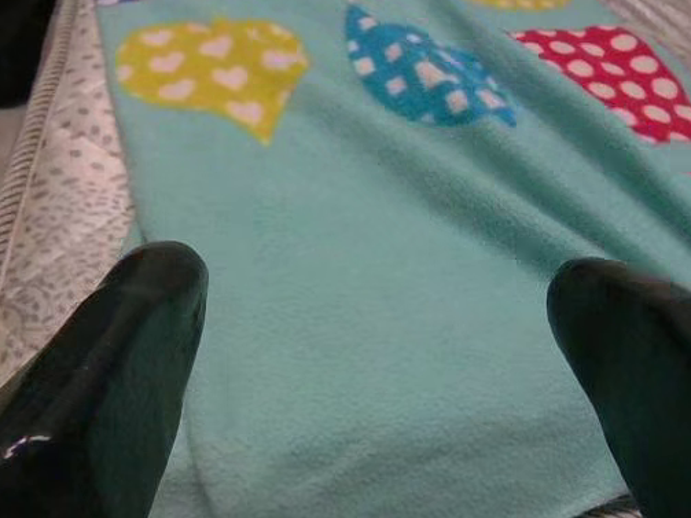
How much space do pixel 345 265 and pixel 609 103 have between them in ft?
0.833

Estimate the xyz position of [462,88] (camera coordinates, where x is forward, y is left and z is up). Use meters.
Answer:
(0.342, -0.073, 0.106)

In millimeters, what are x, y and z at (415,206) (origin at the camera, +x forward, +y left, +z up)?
(283, -36, 27)

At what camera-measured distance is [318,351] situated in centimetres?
22.5

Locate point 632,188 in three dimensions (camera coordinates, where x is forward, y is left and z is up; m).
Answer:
(0.302, -0.157, 0.038)

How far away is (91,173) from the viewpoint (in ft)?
0.943

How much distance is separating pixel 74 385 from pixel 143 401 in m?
0.014

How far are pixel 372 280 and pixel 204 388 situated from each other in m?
0.086

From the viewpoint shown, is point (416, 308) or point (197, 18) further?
point (197, 18)

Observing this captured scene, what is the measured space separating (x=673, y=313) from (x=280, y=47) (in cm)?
32.6

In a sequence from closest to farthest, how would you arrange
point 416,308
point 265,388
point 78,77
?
point 265,388 → point 416,308 → point 78,77

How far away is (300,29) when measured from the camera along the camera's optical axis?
1.239 feet

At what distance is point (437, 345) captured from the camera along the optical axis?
0.767 ft

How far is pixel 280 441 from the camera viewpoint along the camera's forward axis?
20.4cm

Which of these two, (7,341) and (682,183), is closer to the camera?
(7,341)

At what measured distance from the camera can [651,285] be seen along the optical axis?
0.265 feet

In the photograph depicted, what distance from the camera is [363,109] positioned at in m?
0.319

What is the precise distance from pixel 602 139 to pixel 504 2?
217 millimetres

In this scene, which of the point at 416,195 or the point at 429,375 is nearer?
the point at 429,375

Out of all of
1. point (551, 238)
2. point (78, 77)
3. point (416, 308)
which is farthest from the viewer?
point (78, 77)

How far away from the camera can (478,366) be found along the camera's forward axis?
0.230 metres

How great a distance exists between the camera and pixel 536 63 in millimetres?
361

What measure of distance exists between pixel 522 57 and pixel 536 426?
25.3 cm
